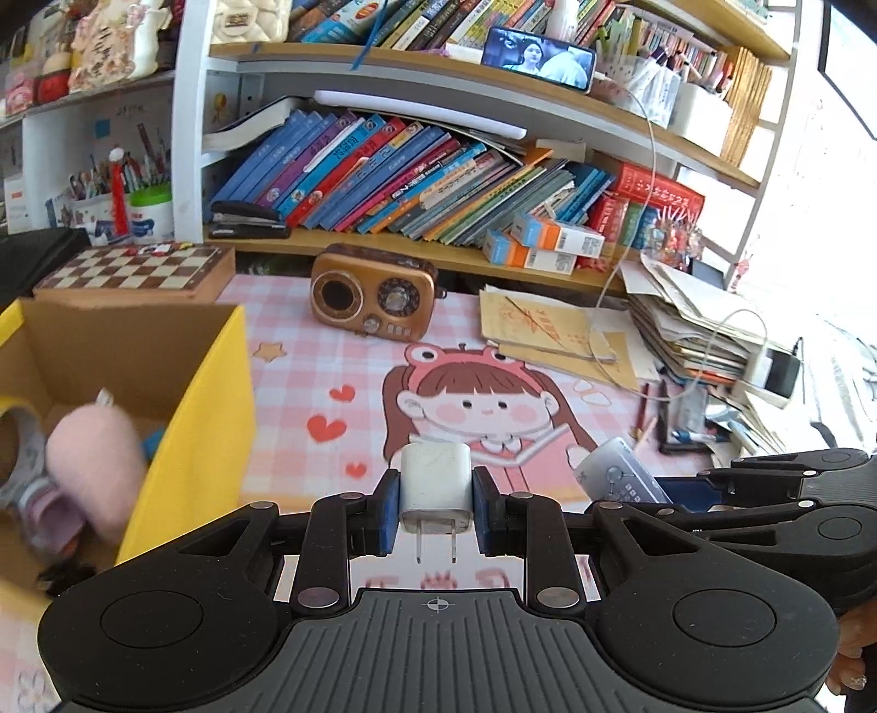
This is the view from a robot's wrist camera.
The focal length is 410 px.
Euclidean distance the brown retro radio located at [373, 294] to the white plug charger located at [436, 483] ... 33.2 cm
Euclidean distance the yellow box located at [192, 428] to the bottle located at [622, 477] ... 21.5 cm
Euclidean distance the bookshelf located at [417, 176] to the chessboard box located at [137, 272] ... 41.8 cm
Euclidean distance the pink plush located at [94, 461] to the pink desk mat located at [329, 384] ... 23.2 cm
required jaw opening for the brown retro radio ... 9.4 cm
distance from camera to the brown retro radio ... 42.4 cm
